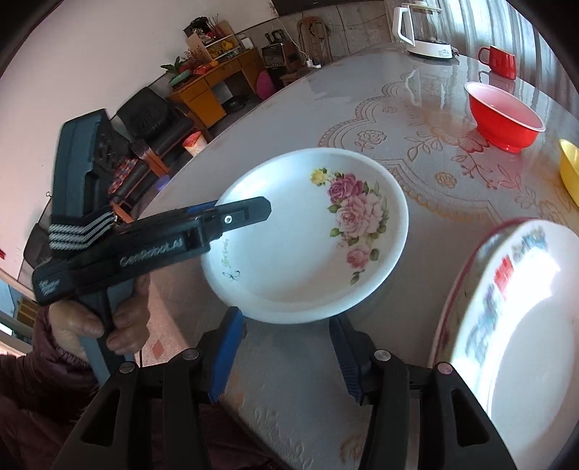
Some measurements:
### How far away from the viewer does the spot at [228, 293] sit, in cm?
13.1 cm, roughly.

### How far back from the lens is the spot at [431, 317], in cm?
I'd estimate 10.9 cm.

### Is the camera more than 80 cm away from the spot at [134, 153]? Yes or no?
Yes

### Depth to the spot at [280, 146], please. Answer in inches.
Roughly 9.6 in.

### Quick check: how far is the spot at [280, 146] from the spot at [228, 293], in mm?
Approximately 190 mm.

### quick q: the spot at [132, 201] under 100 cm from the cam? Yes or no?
No

